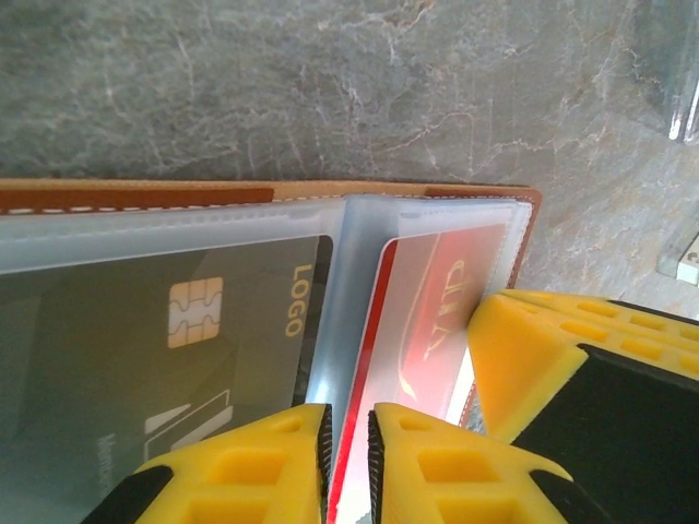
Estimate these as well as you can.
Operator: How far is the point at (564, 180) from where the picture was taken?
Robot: 150 mm
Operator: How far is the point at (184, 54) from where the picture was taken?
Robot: 60 mm
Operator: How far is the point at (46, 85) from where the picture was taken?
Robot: 53 mm
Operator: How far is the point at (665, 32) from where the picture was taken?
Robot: 150 mm
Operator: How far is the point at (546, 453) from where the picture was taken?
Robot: 99 mm
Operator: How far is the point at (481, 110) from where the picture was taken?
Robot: 106 mm
